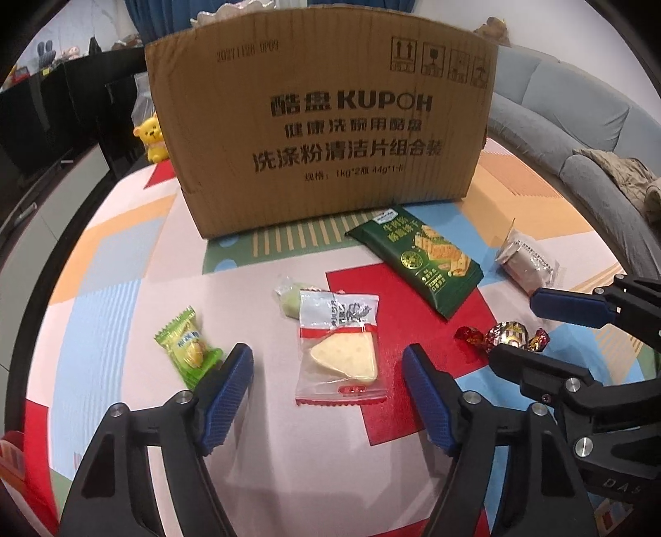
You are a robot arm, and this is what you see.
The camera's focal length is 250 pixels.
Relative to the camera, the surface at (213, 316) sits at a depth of 14.4 centimetres.
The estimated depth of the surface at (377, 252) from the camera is 16.3 centimetres.
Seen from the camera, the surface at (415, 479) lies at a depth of 8.5 centimetres.
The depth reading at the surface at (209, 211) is 15.8 centimetres.
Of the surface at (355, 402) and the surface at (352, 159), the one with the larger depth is the surface at (352, 159).
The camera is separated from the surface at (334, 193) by 17.4 centimetres.
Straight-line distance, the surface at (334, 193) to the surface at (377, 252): 5.3 centimetres.
